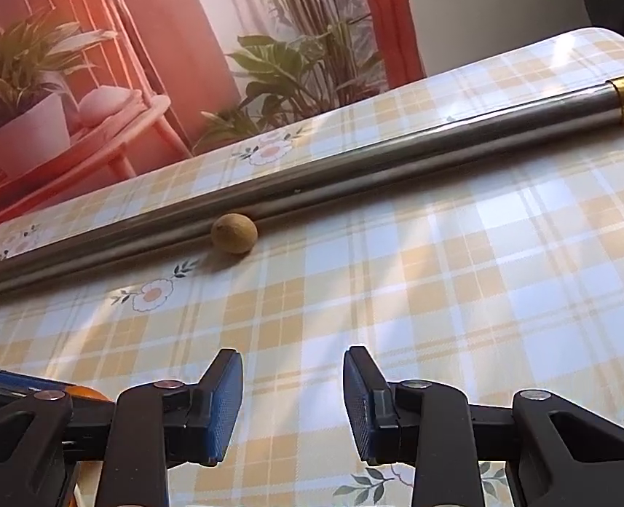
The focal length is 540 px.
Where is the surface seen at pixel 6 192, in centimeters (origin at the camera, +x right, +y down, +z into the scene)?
(-44.9, -8.7, 70.8)

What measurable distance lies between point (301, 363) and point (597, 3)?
118.7 cm

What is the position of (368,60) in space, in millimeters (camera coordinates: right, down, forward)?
(104, -349, 942)

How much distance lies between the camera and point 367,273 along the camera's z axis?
0.29m

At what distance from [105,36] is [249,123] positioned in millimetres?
287

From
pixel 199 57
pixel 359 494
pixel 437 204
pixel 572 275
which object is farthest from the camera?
pixel 199 57

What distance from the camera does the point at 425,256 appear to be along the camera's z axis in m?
0.29

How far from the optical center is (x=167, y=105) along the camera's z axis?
31.47 inches

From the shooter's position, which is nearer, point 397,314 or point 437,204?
point 397,314

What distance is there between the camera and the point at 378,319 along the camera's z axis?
0.873 feet

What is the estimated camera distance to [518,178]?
30.7 centimetres

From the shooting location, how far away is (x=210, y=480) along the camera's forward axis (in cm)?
22.6

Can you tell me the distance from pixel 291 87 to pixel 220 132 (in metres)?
0.14

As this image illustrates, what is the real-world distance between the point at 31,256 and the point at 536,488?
417 millimetres

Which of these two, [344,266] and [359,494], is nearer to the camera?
[359,494]

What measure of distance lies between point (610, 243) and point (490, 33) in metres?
1.23

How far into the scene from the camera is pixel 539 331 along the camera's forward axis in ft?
0.74

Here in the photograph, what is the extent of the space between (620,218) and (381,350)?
0.14 metres

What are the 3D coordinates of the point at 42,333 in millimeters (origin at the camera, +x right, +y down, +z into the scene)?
(-194, 60, 357)

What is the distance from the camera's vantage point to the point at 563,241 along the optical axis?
25.8 cm

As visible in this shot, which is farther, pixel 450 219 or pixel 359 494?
pixel 450 219

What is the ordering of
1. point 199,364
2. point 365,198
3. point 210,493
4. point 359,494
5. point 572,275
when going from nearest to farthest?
point 359,494 < point 210,493 < point 572,275 < point 199,364 < point 365,198

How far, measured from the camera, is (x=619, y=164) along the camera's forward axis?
283 millimetres
